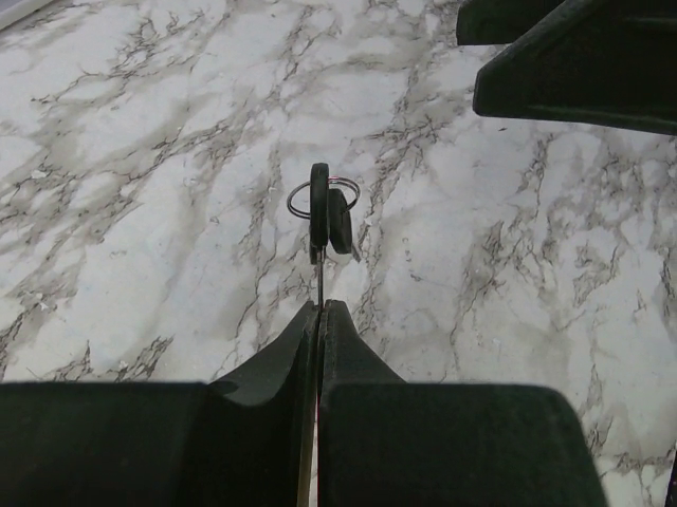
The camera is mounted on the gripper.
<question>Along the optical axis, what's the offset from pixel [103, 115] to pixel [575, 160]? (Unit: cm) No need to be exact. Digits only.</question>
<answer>7</answer>
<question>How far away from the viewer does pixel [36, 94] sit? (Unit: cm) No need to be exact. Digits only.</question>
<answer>38</answer>
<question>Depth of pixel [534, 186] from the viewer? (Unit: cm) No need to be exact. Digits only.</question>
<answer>42</answer>
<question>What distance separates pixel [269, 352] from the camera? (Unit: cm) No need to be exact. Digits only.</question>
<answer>10</answer>
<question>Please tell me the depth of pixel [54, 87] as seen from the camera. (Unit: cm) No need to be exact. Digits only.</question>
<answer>38</answer>
